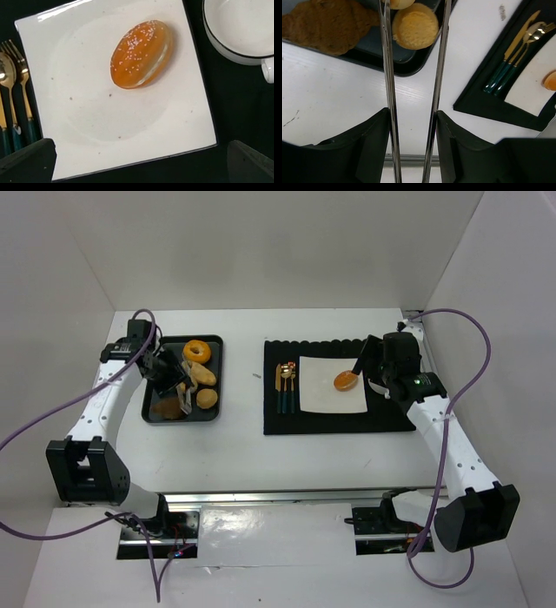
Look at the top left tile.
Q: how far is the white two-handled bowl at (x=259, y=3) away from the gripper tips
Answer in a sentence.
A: Distance is 254 millimeters.
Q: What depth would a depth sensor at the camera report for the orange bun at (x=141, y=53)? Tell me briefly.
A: About 313 millimeters from the camera.
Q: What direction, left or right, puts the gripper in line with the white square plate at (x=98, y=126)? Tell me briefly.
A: Should be left.
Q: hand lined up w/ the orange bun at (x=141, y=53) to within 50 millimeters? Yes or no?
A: no
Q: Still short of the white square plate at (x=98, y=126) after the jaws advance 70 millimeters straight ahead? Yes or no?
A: yes
